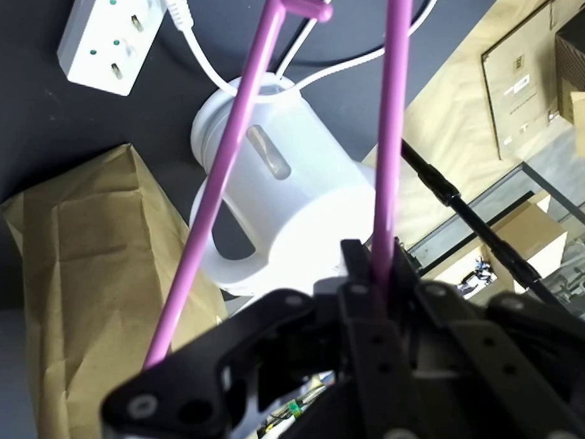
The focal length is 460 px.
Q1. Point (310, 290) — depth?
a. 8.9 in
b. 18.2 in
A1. b. 18.2 in

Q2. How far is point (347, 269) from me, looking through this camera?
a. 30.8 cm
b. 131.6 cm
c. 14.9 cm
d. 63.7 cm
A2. c. 14.9 cm

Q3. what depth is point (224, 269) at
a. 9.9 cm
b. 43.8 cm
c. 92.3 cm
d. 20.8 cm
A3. b. 43.8 cm

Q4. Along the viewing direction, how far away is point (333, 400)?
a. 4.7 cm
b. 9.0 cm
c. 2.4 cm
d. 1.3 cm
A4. b. 9.0 cm

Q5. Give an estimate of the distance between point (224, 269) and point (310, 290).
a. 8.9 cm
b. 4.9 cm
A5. a. 8.9 cm

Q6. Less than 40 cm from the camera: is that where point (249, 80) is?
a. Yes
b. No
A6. a. Yes

